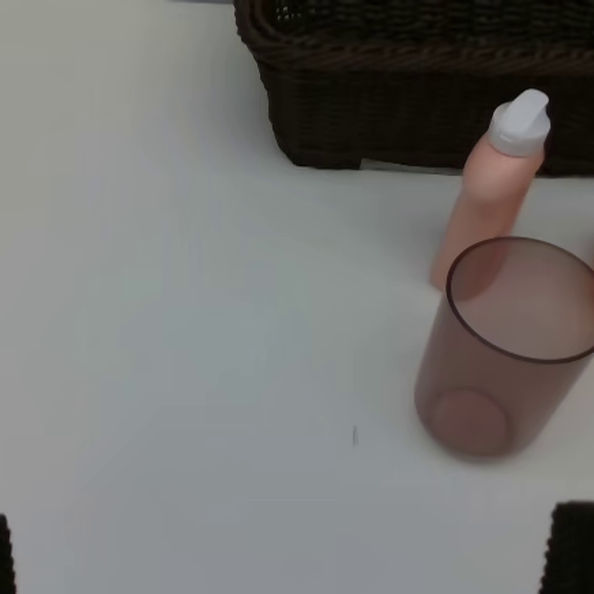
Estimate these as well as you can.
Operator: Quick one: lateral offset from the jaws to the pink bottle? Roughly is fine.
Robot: Close to 115 mm to the right.
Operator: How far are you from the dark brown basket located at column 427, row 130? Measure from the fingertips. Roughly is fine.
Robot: About 410 mm from the dark brown basket.
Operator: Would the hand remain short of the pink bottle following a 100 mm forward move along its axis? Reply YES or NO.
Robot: YES.
